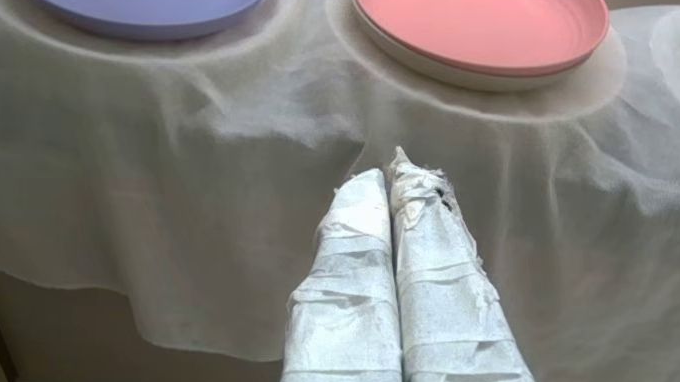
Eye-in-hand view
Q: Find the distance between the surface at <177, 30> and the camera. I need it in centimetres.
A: About 44 cm from the camera.
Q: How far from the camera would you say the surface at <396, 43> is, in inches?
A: I'd estimate 18 in.
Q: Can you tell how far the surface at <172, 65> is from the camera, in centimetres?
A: Its depth is about 44 cm.
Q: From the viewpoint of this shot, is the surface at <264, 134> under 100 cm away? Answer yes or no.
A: yes
